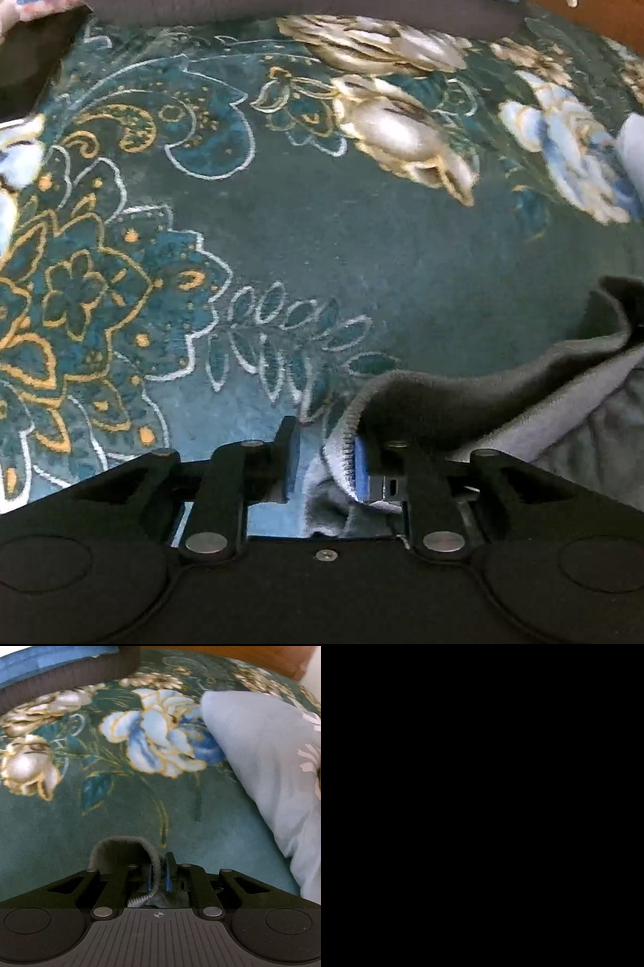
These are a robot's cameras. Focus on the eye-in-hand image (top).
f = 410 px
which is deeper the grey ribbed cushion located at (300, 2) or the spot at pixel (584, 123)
spot at pixel (584, 123)

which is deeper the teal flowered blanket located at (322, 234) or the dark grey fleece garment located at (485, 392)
teal flowered blanket

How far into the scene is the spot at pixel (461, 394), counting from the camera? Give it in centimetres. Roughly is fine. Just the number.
16

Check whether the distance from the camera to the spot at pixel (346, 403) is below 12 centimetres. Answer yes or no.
No.

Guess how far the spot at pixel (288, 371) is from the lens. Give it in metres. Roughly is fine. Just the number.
0.18

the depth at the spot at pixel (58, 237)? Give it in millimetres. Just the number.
174

